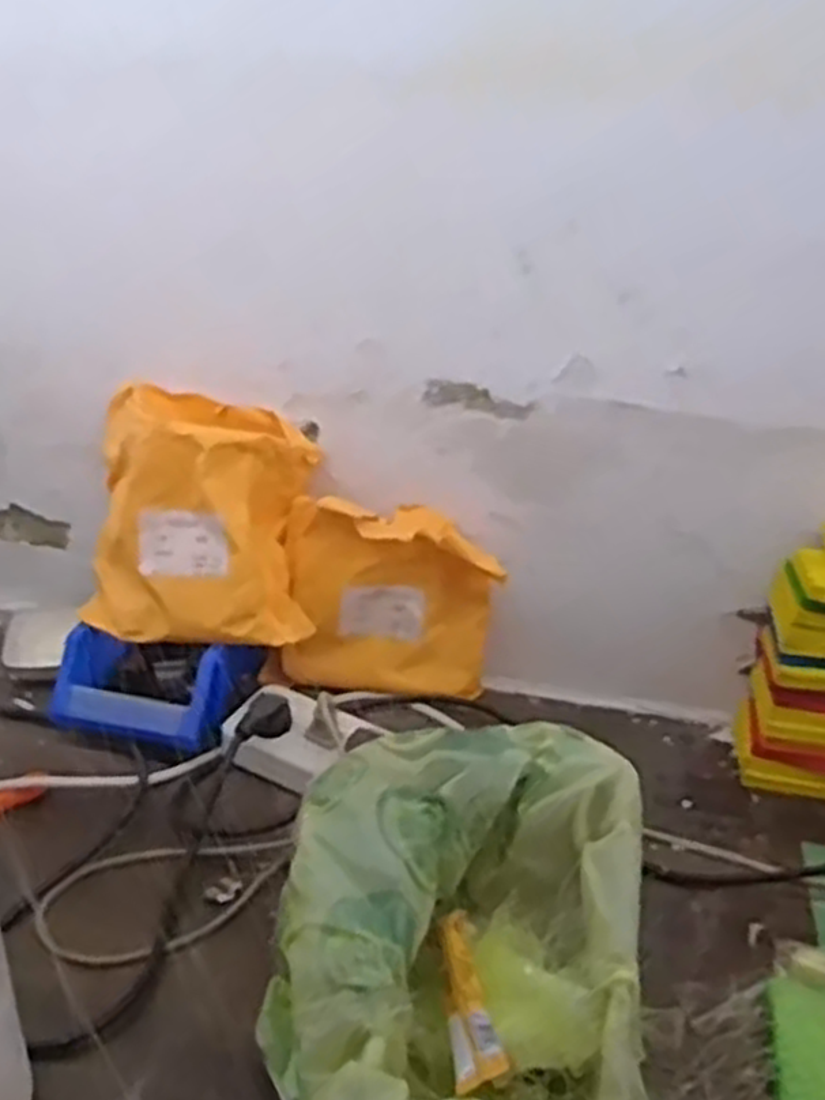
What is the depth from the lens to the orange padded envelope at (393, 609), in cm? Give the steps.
Edge pixels: (290, 578), (505, 578)
Actual size across the view ≈ 17.6 cm
Size in the image = 505 - 290 = 215 px
Focal length ≈ 1000 px
Distance from the camera = focal length * actual size / size in the image = 1000 * 17.6 / 215 = 81.9 cm
